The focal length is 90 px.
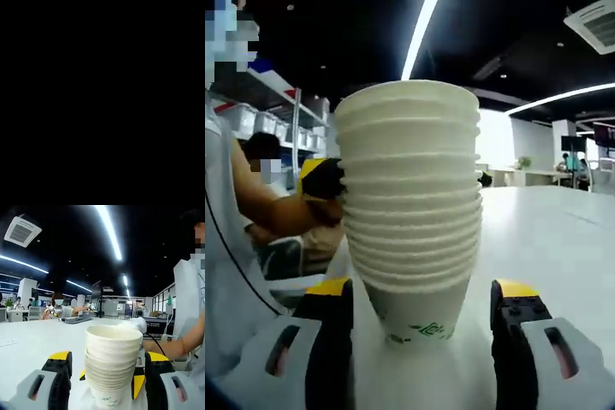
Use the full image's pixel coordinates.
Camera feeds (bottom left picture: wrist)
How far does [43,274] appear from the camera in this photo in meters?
3.86

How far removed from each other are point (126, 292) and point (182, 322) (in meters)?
4.44

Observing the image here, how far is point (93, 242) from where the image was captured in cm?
199.0

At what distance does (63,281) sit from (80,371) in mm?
5641

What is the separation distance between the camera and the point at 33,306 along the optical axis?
9.289 feet

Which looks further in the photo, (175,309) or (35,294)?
(35,294)

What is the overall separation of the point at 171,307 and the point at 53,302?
2887 millimetres

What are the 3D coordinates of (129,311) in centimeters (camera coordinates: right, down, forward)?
(178.8, 29.0, 577.2)

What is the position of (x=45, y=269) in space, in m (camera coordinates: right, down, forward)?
(-2.711, -1.799, 3.308)

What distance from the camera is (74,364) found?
0.24 meters

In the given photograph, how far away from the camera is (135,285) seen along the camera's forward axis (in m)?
5.03

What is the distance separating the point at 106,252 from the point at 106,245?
340mm

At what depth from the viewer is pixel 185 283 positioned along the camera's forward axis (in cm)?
156.1

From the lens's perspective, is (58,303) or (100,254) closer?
(58,303)

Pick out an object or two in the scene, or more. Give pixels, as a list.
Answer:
- white table [18,341]

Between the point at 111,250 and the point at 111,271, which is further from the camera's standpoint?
the point at 111,271

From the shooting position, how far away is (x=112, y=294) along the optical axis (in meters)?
6.04

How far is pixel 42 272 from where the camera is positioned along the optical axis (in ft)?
11.74
